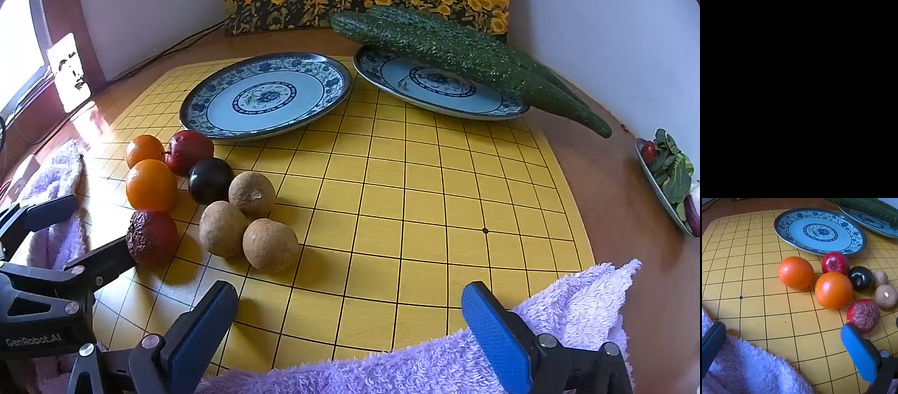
The dark plum located at x=861, y=278 — depth? [millimeters] Number only.
131
Farther one, the red apple located at x=833, y=263 or the empty blue-patterned plate located at x=820, y=234?
empty blue-patterned plate
Tell me the distance from the viewpoint to the fluffy purple towel located at x=744, y=378. [millimeters] Number only.
83
From where this photo was taken, how far away is the wrinkled red fruit located at x=863, y=315? [millimeters] Number only.
103
